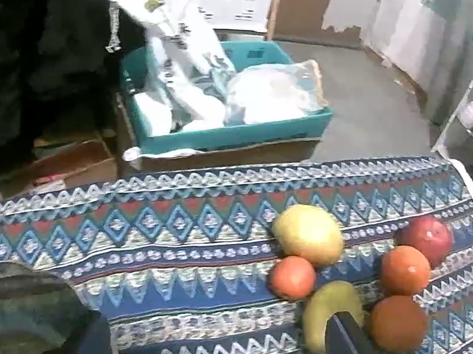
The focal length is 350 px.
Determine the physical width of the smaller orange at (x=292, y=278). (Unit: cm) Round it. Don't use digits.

five centimetres

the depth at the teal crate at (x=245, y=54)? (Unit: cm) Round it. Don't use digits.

seventy-two centimetres

